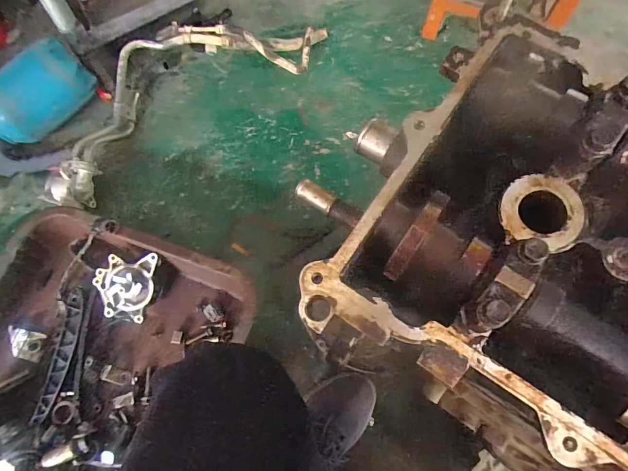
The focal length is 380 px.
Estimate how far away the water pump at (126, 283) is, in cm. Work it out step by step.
Edges: (142, 257), (141, 323)
Actual size ≈ 11.2 cm
Apparent size = √((142 − 141)² + (323 − 257)²) = 66 px
Distance = focal length × actual size ÷ apparent size = 380 × 11.2 ÷ 66 = 64.5 cm
